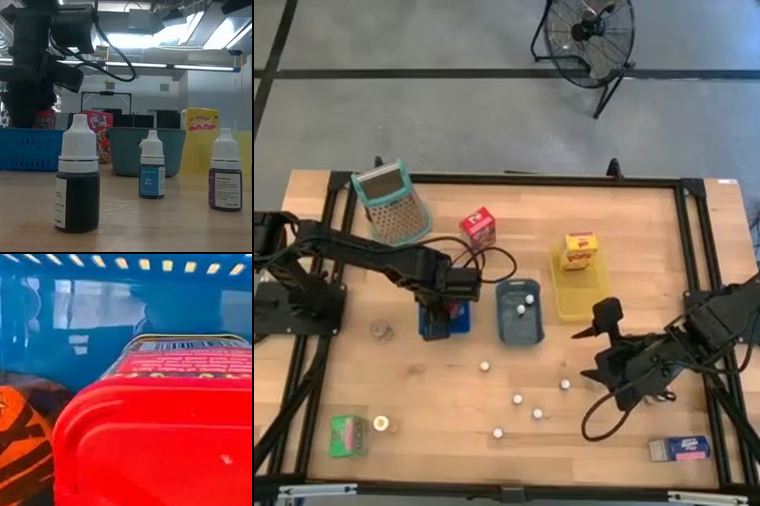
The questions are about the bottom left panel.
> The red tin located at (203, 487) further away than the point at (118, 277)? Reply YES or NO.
NO
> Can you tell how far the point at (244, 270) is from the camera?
It's 11.6 centimetres away.
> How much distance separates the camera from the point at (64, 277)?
That's 13.7 centimetres.
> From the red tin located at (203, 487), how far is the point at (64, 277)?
Best guess: 10.0 centimetres.
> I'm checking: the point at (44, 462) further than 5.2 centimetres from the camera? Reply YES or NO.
YES
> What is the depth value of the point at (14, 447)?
Roughly 10.2 centimetres from the viewpoint.
